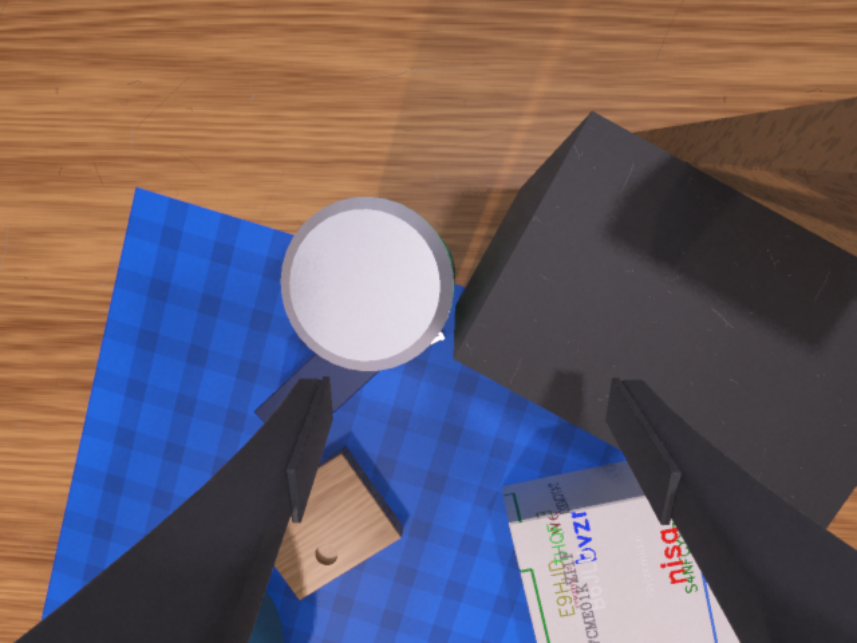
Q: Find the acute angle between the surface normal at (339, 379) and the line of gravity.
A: 0 degrees
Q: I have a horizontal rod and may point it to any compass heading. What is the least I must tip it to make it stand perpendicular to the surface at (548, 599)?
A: 90 degrees
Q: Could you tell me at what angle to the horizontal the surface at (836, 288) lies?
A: 0 degrees
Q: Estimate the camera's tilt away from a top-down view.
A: 8 degrees
